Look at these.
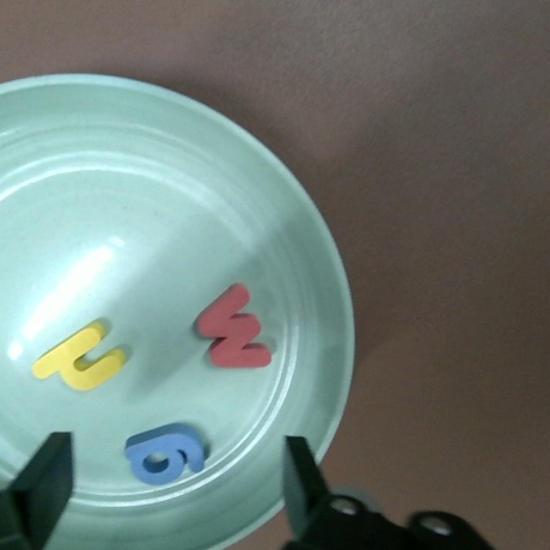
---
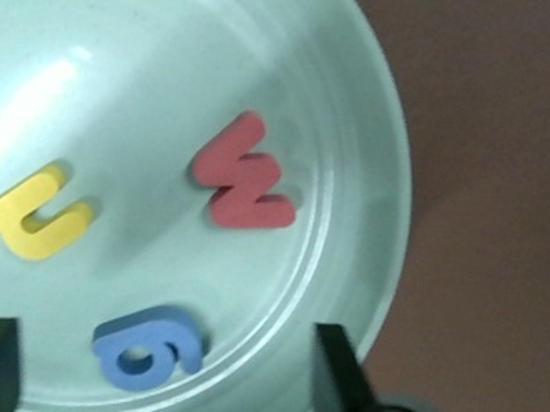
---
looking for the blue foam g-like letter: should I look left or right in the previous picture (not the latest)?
left

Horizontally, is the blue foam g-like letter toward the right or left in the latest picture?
left

